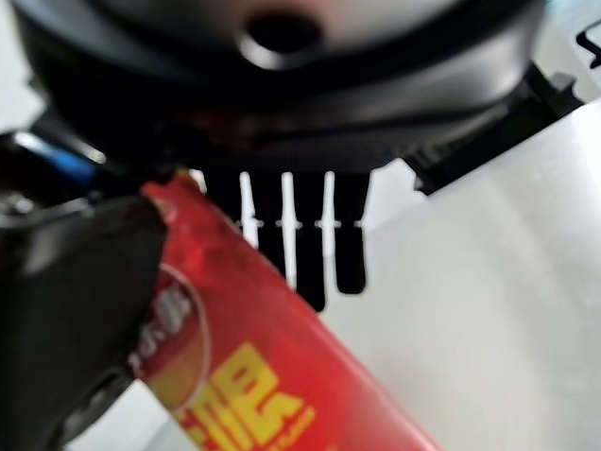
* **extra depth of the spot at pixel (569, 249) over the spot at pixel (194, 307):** 9.4 centimeters
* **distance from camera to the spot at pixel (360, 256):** 12.3 centimeters
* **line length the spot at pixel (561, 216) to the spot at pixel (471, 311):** 9.9 centimeters
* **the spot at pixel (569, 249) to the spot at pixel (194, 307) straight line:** 23.3 centimeters
